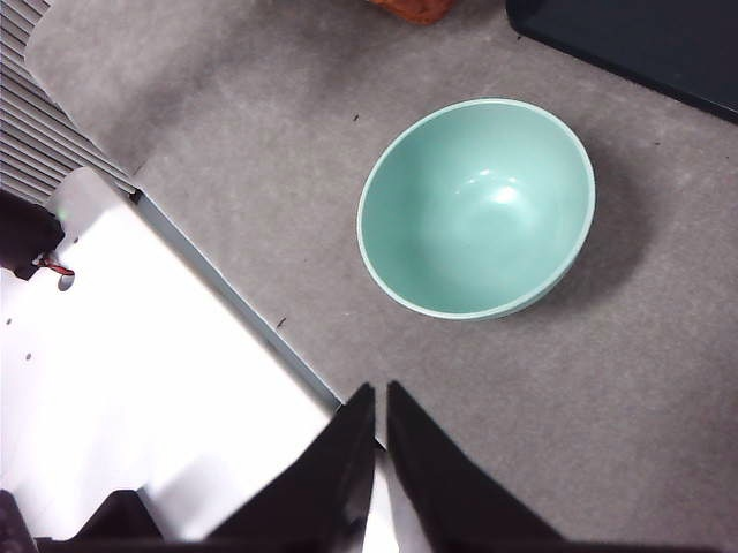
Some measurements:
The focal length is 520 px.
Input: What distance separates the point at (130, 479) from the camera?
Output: about 35.6 cm
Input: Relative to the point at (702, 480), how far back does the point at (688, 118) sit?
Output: about 5.4 cm
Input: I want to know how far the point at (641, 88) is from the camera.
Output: about 30.1 cm
